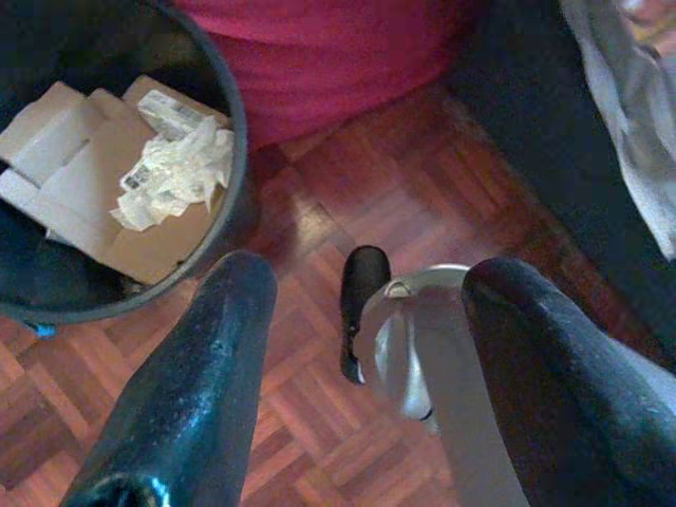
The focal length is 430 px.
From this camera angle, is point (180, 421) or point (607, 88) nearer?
point (180, 421)

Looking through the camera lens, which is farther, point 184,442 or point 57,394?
point 57,394

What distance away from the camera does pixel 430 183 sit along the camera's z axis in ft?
2.082

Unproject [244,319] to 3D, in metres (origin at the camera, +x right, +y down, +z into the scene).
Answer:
(-0.016, 0.012, 0.073)

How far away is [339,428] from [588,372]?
0.614 meters

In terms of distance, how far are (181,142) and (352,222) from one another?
267 millimetres

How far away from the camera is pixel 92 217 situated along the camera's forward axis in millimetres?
453

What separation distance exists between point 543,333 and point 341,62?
48.1 cm

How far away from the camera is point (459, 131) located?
0.638 m

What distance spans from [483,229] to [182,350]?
2.038ft

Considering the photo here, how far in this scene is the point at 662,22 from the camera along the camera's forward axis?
31.2cm

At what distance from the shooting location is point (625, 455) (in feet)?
0.177

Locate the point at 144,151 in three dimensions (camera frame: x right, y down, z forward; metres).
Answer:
(-0.216, -0.113, 0.474)

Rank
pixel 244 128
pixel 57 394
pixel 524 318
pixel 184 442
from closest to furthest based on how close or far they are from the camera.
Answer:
pixel 184 442
pixel 524 318
pixel 244 128
pixel 57 394

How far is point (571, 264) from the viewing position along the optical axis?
0.631m

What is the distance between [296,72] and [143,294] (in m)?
0.292

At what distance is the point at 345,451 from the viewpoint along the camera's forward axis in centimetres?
62.3

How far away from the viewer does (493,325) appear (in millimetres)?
89

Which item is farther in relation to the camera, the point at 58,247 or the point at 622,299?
the point at 622,299

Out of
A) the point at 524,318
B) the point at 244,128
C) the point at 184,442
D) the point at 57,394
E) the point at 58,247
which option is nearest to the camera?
the point at 184,442

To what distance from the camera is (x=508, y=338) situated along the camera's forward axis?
8.1cm

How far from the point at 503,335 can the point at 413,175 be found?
22.49 inches

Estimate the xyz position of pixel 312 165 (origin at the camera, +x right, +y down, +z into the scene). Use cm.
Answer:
(-3.8, -13.0, 63.6)
